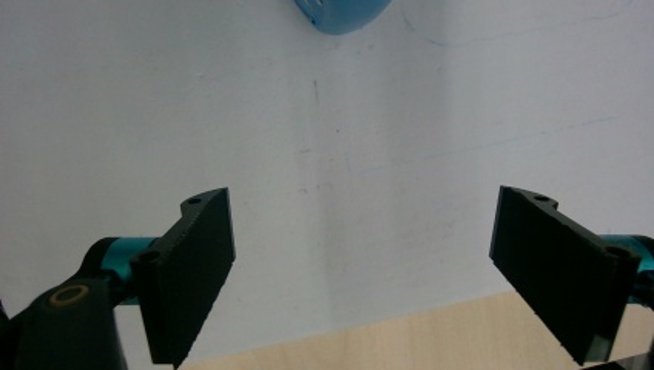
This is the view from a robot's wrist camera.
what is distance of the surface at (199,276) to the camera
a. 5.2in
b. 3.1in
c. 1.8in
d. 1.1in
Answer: b.
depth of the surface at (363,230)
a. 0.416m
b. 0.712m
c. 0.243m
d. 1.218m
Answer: c.
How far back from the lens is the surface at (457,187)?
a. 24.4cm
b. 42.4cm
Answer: a.
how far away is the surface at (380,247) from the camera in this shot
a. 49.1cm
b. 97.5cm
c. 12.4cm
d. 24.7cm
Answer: d.
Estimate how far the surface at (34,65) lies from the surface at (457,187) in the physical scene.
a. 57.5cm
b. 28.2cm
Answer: b.
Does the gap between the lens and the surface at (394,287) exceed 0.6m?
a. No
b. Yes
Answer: a.
